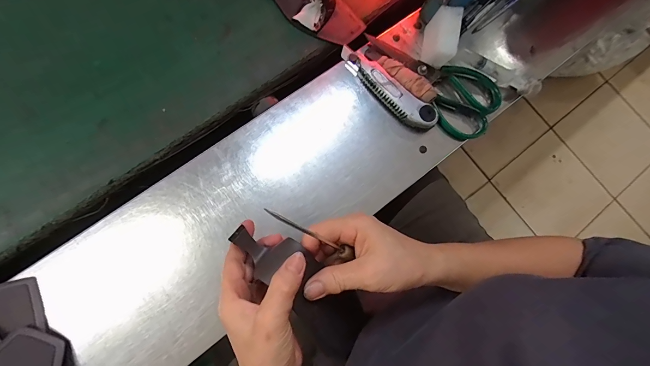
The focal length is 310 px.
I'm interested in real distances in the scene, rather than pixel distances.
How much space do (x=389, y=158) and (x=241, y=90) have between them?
0.751ft

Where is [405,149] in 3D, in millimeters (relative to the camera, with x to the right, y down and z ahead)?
(111, -45, 418)

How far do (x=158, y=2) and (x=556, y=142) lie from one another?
156.7 centimetres

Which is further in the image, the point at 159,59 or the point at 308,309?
the point at 159,59

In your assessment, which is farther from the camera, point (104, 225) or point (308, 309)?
point (104, 225)

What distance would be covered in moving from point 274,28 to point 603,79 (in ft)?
6.02

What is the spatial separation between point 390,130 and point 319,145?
100 mm

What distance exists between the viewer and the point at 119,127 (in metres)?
0.41

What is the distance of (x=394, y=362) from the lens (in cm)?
24.6

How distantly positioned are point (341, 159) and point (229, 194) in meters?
0.15

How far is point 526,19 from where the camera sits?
1.956ft

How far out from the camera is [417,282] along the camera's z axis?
0.874 feet

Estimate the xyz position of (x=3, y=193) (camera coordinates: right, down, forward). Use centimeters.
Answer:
(-39.5, 1.2, 37.5)

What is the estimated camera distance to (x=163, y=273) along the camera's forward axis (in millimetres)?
356

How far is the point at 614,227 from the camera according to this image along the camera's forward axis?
133.8cm

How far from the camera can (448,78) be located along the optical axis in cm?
43.8

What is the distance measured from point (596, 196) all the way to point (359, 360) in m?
1.58

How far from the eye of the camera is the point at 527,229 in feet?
4.21

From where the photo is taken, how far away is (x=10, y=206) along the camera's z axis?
37.4 centimetres

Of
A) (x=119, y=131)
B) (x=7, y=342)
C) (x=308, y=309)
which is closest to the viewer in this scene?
(x=308, y=309)

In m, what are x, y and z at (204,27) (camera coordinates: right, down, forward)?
(-0.178, -0.230, 0.451)

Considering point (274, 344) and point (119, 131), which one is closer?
point (274, 344)

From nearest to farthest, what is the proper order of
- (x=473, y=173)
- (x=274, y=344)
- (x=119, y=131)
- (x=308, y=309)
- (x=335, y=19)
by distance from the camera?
1. (x=274, y=344)
2. (x=308, y=309)
3. (x=119, y=131)
4. (x=335, y=19)
5. (x=473, y=173)
